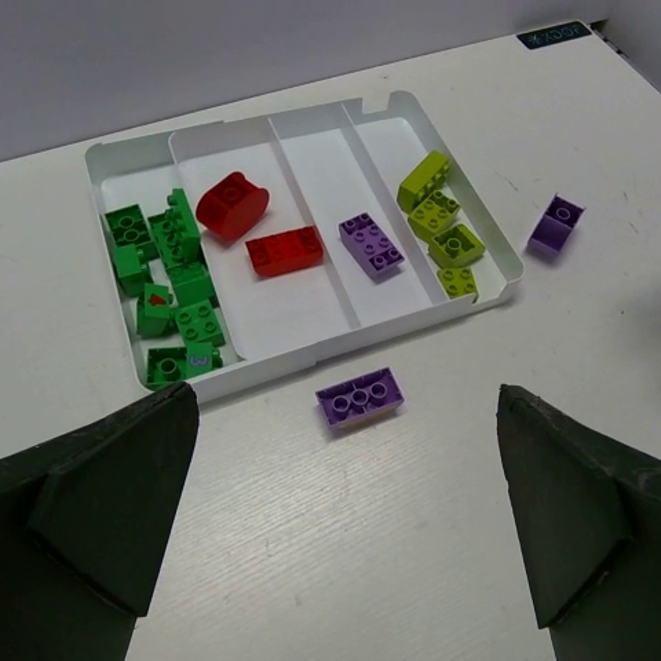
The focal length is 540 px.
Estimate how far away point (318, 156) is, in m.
0.570
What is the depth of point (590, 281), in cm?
52.7
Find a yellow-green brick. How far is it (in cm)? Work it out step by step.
Location: (427, 178)
Opposite edges: (399, 206), (447, 158)
Span in the image = √((447 - 399)² + (206 - 158)²) = 68 px
Real span ≈ 6.9 cm
Depth = focal length · real span / span in the image = 540 · 6.9 / 68 = 54.8 cm
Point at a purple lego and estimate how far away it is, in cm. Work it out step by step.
Location: (369, 247)
Opposite edges: (350, 221), (390, 272)
Span in the image = √((390 - 350)² + (272 - 221)²) = 65 px
Real span ≈ 6.2 cm
Depth = focal length · real span / span in the image = 540 · 6.2 / 65 = 51.5 cm
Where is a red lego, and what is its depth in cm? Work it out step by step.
Location: (281, 254)
Opposite edges: (251, 261), (319, 244)
Span in the image = √((319 - 251)² + (261 - 244)²) = 70 px
Real span ≈ 6.2 cm
Depth = focal length · real span / span in the image = 540 · 6.2 / 70 = 47.8 cm
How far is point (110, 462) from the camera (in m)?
0.100
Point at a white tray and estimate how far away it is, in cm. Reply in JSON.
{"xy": [333, 161], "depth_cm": 56.8}
